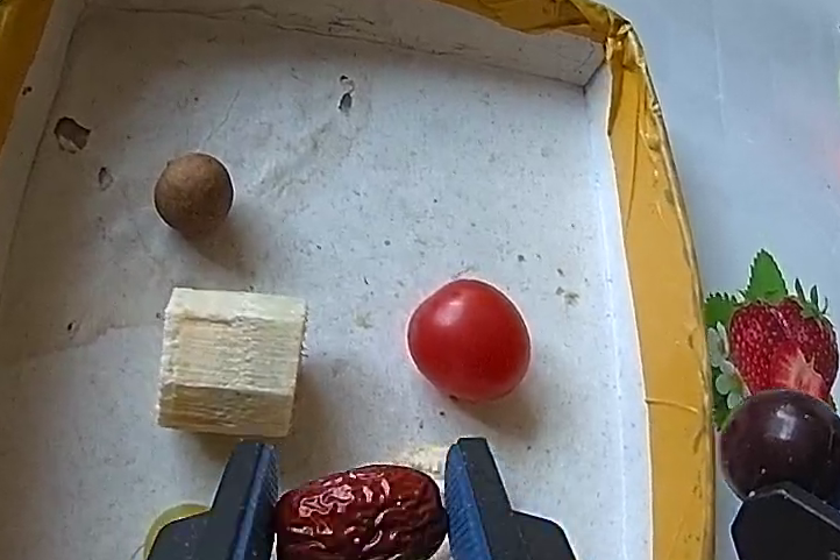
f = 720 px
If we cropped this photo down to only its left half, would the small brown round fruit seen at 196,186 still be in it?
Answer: yes
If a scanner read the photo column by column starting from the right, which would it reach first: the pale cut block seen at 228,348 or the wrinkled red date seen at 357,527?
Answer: the wrinkled red date
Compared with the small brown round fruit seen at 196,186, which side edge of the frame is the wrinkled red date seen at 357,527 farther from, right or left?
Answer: left
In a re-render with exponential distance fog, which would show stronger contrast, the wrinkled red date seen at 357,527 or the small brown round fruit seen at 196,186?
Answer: the wrinkled red date
